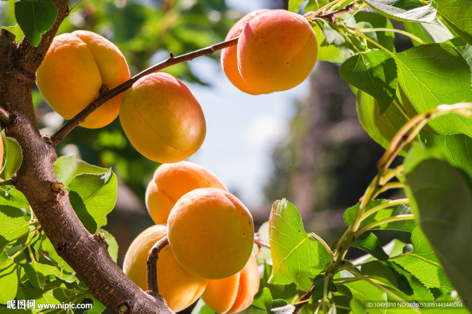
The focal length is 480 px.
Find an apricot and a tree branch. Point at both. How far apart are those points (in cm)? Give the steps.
Apricot: pixel (82, 76), depth ≈ 24.2 cm
Tree branch: pixel (130, 82), depth ≈ 24.8 cm
Difference across the image ≈ 2.3 cm
Depth difference = 24.8 − 24.2 = 0.6 cm
Distance = √(difference across the image² + depth difference²) = √(2.3² + 0.6²) = 2.4 cm
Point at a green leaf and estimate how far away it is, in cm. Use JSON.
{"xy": [294, 248], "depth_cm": 24.1}
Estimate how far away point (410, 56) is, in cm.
25.8
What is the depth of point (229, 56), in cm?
27.5
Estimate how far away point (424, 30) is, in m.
0.32
